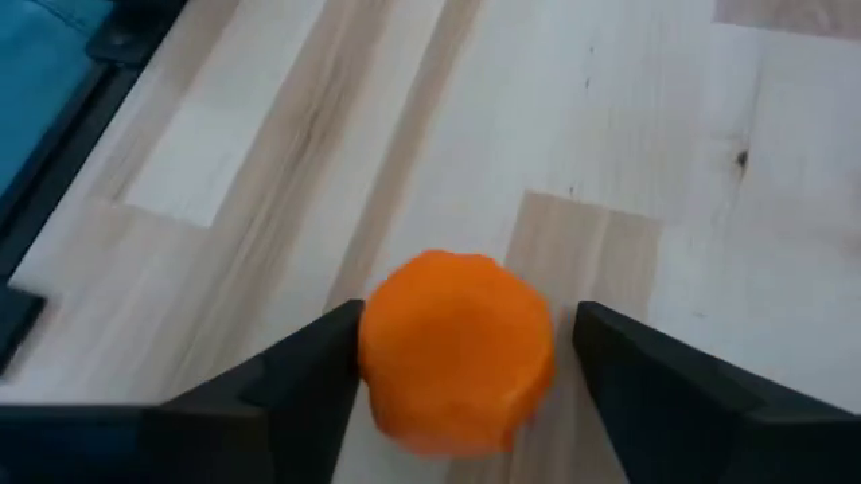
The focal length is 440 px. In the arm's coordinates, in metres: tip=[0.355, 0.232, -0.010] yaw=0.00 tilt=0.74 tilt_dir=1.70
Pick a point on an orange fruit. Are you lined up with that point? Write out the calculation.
Orange fruit: at (458, 352)
Where the gripper would land, going straight down: (474, 317)
Offset right in the image ≈ -0.003 m
Offset up in the image ≈ -0.012 m
Image right, in the arm's axes = (cos(yaw), sin(yaw)) = (cos(0.00), sin(0.00)) = (1.000, 0.000)
Image up, in the arm's axes = (-sin(yaw), cos(yaw)) = (0.000, 1.000)
Move = offset right × image right + offset up × image up = -0.003 × (1.000, 0.000) + (-0.012) × (0.000, 1.000) = (-0.003, -0.012) m
Goal = tip + move = (0.355, 0.232) + (-0.003, -0.012) = (0.352, 0.220) m
Distance to move = √((-0.003)² + (-0.012)²) = 0.012 m
Lined up (within 0.02 m)? 0.012 < 0.02, so yes
